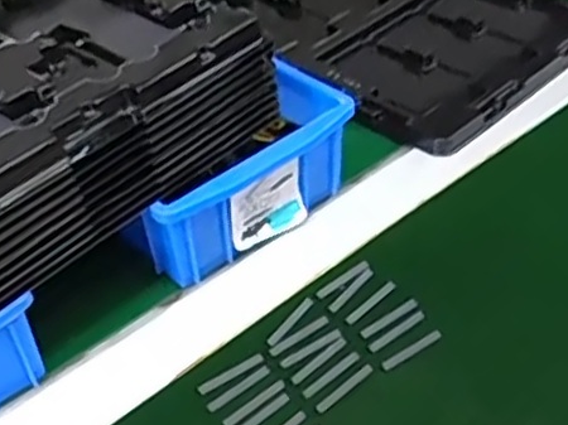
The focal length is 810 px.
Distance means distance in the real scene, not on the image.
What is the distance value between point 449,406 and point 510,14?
0.365 meters

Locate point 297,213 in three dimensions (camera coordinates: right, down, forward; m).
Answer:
(0.007, 0.002, 0.461)

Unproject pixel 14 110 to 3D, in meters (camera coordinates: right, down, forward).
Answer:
(-0.121, -0.045, 0.366)

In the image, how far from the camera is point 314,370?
1.268 feet

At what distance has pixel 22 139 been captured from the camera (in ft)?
1.112

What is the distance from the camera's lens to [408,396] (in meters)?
0.372

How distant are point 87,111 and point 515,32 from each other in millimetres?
370

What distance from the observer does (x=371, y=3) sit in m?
0.675

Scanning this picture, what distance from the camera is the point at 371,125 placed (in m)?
0.537

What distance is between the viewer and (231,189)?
0.409 metres

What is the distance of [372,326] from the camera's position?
40.4 centimetres

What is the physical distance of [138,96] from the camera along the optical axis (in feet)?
1.223

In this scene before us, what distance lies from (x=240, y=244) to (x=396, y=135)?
13.8 centimetres

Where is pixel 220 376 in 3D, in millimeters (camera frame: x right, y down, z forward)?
(-31, 80, 386)

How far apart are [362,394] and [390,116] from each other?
21.1 centimetres

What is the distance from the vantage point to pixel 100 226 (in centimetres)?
37.7

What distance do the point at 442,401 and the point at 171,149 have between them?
0.177 m
